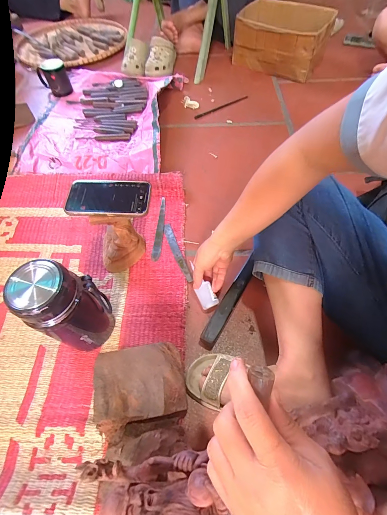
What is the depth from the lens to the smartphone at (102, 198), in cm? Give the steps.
Edges: (67, 197), (149, 200)
True size across the view ~ 15.0 cm
Apparent size = sqrt((149 - 67)**2 + (200 - 197)**2) = 82 px
Focal length ~ 260 px
Distance = focal length * true size / apparent size = 260 * 15.0 / 82 = 47.6 cm
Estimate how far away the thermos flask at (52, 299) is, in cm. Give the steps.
Edges: (7, 278), (114, 327)
True size across the view ~ 19.9 cm
Apparent size = sqrt((114 - 7)**2 + (327 - 278)**2) = 118 px
Distance = focal length * true size / apparent size = 260 * 19.9 / 118 = 43.8 cm
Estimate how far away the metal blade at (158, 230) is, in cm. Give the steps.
Edges: (164, 198), (153, 261)
True size across the view ~ 16.0 cm
Apparent size = sqrt((164 - 153)**2 + (261 - 198)**2) = 64 px
Distance = focal length * true size / apparent size = 260 * 16.0 / 64 = 65.0 cm
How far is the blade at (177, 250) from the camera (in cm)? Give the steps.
Edges: (165, 224), (190, 282)
True size across the view ~ 15.1 cm
Apparent size = sqrt((190 - 165)**2 + (282 - 224)**2) = 63 px
Distance = focal length * true size / apparent size = 260 * 15.1 / 63 = 62.3 cm
